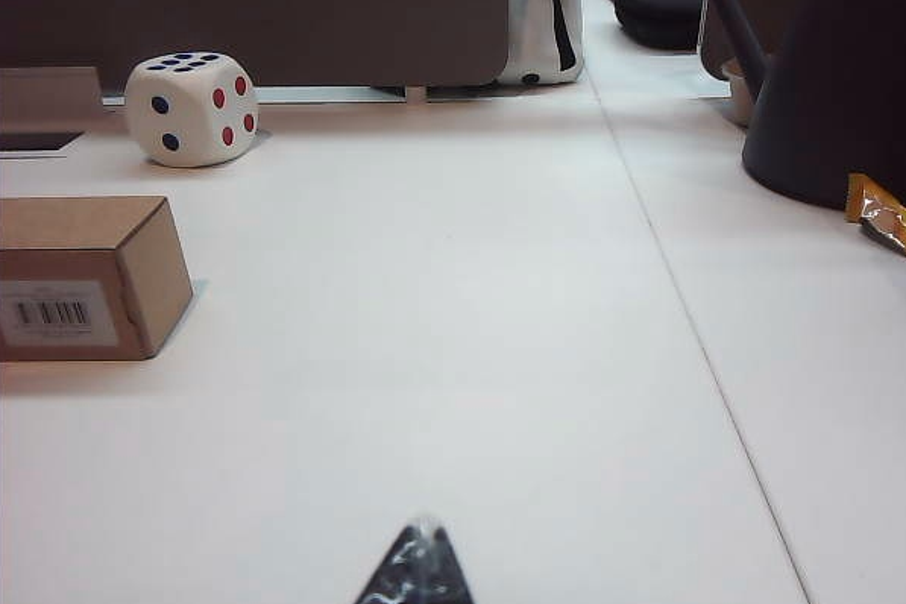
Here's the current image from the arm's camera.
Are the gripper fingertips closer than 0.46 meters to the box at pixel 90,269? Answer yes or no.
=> Yes.
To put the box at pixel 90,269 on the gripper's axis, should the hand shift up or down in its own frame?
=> Down.
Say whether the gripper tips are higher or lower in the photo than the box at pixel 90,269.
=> Lower.
